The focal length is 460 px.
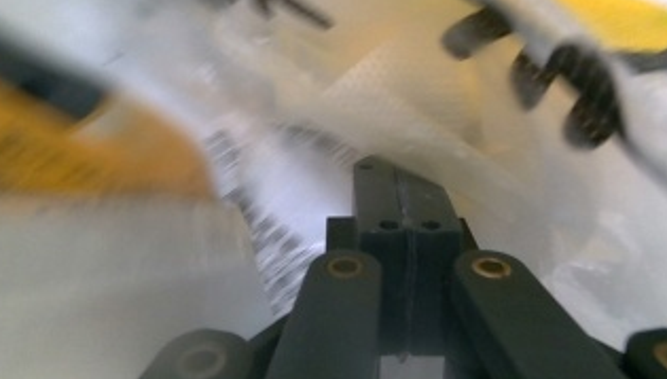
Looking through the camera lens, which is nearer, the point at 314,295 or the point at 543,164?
the point at 314,295

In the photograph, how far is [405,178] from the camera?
4.11 inches

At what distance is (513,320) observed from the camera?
0.058 meters

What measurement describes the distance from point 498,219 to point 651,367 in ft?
0.283

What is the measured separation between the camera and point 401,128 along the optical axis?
13.7 cm

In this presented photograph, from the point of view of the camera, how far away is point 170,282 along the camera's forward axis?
0.485 ft

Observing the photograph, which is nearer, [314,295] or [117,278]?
[314,295]

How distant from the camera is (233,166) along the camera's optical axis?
0.156 meters

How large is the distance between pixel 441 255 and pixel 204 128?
0.104 metres

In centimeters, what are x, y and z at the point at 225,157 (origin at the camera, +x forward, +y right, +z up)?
(15.7, -3.6, 1.1)

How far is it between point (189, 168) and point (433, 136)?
0.080 m

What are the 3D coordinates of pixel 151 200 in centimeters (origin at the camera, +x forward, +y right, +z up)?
(15.2, -5.9, -0.3)

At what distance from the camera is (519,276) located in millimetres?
67

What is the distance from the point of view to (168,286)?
0.147 meters

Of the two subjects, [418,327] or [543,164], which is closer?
[418,327]

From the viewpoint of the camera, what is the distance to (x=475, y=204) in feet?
0.453

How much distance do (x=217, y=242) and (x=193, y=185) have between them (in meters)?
0.021
